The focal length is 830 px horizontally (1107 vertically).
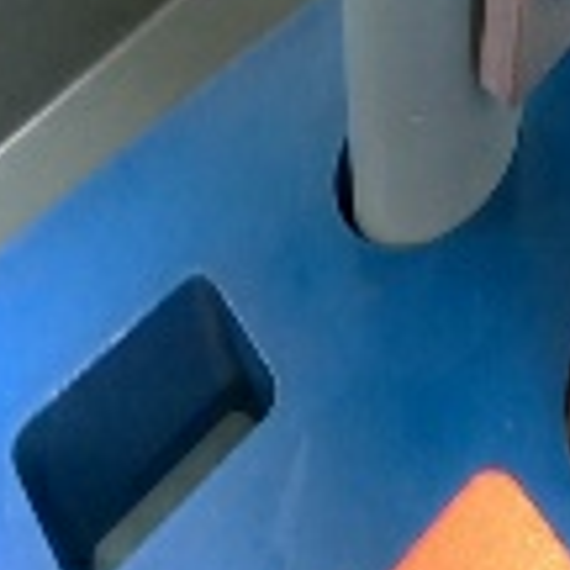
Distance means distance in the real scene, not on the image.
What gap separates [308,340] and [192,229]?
0.032 m

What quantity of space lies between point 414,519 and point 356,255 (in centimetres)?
4.2

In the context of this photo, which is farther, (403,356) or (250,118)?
(250,118)

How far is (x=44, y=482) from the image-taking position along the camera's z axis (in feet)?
0.560

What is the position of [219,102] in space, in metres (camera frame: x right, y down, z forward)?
(-0.015, -0.031, 0.188)

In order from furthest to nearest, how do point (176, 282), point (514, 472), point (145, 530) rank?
point (145, 530) > point (176, 282) > point (514, 472)

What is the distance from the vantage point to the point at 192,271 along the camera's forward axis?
0.560 ft

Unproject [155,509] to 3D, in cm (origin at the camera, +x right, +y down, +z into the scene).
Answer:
(-2.8, 3.7, 19.7)

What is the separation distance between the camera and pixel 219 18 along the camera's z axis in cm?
26.6

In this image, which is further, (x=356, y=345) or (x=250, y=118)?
(x=250, y=118)

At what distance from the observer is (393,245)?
0.543 ft

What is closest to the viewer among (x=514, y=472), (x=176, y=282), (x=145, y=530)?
(x=514, y=472)

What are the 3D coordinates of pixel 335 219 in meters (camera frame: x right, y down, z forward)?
(0.011, -0.010, 0.170)

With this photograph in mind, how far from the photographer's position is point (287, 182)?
0.176 m

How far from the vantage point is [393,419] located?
15.1cm

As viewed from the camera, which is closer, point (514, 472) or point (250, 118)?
point (514, 472)

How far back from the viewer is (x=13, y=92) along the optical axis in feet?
0.831

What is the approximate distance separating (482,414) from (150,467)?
0.081 meters

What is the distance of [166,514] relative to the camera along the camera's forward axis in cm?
19.7

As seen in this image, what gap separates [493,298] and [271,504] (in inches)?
1.98

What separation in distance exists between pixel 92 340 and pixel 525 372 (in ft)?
0.270

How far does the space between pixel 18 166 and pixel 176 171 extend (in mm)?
90

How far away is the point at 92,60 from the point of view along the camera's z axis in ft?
0.866
